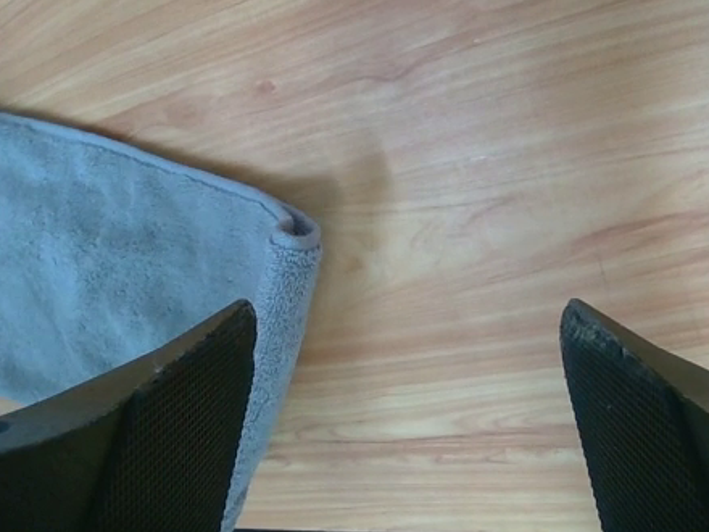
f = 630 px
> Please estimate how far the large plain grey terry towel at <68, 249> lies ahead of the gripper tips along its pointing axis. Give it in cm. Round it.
The large plain grey terry towel at <68, 249> is 13cm ahead.
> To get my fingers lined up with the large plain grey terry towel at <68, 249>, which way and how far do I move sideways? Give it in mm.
Roughly 184mm to the left for the large plain grey terry towel at <68, 249>.
